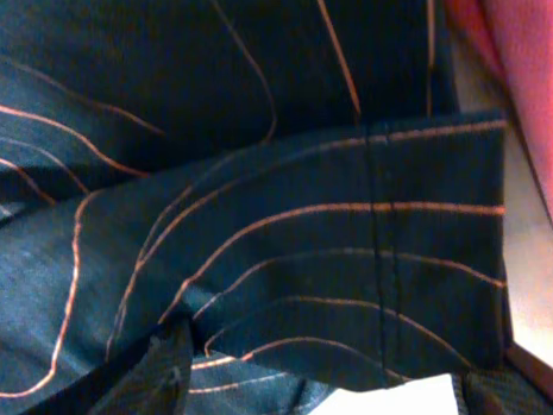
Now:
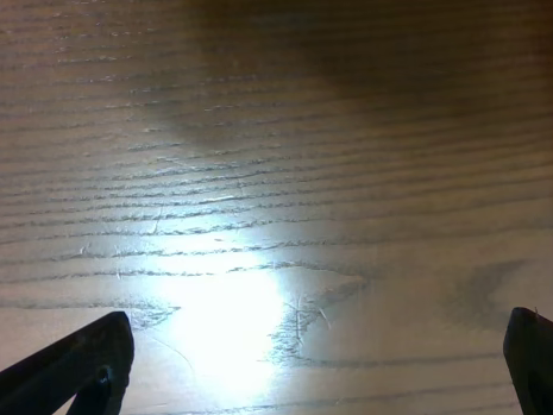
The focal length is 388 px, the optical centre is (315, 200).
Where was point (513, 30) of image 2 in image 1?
out of view
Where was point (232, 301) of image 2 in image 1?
out of view
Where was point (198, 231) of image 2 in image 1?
out of view
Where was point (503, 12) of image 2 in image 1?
out of view
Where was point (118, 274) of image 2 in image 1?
out of view
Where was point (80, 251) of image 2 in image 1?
out of view
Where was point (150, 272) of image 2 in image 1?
out of view
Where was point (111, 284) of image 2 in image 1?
out of view
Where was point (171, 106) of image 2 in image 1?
out of view
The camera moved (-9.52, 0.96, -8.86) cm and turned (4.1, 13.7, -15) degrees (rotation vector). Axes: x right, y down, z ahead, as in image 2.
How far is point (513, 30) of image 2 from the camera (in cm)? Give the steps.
Same point in image 1: out of view, so can't triangulate
Estimated depth ≈ 15.0 cm
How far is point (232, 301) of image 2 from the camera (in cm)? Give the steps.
Same point in image 1: out of view, so can't triangulate
Estimated depth ≈ 17.3 cm
